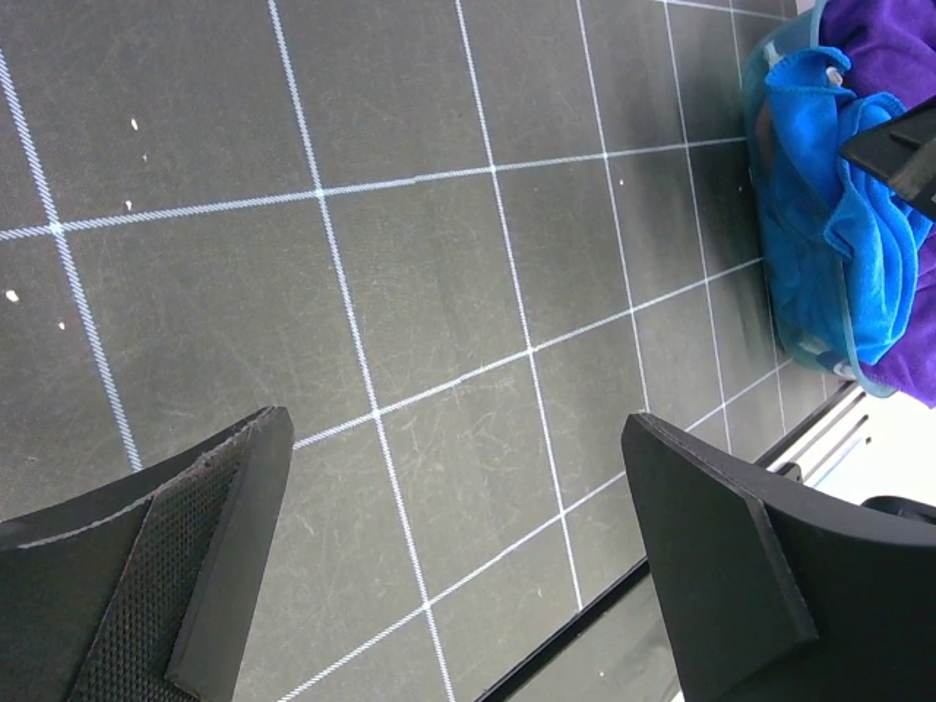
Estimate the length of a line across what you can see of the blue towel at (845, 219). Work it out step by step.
Actual size ≈ 23.3 cm
Endpoints: (832, 49), (856, 351)
Size in pixels = sqrt((856 - 832)^2 + (351 - 49)^2) = 303 px
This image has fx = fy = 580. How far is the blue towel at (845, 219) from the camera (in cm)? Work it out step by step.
Depth = focal length * actual size / size in pixels = 580 * 23.3 / 303 = 44.6 cm
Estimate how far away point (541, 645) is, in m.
0.357
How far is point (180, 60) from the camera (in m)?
0.228
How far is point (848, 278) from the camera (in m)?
0.434
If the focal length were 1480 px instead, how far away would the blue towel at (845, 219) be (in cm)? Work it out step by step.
Depth = focal length * actual size / size in pixels = 1480 * 23.3 / 303 = 113.8 cm
